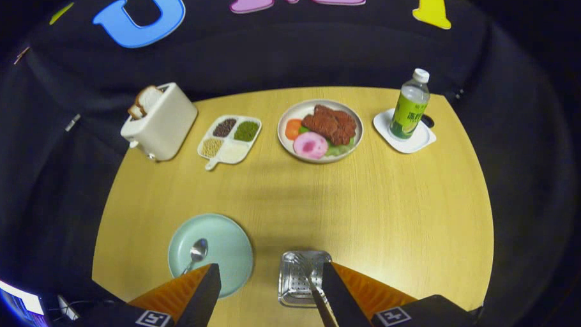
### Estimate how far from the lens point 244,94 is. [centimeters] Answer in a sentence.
Point 244,94 lies at roughly 65.8 cm from the camera.

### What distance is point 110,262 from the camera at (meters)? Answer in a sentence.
Point 110,262 has a depth from the camera of 0.381 m.

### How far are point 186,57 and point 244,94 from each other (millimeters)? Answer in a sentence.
The segment joining point 186,57 and point 244,94 has a length of 249 mm.

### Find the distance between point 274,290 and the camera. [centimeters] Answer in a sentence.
The z-distance from the camera to point 274,290 is 32.4 cm.

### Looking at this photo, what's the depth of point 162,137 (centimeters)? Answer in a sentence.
The camera sees point 162,137 at a depth of 48.8 cm.

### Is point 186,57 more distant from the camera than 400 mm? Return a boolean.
true

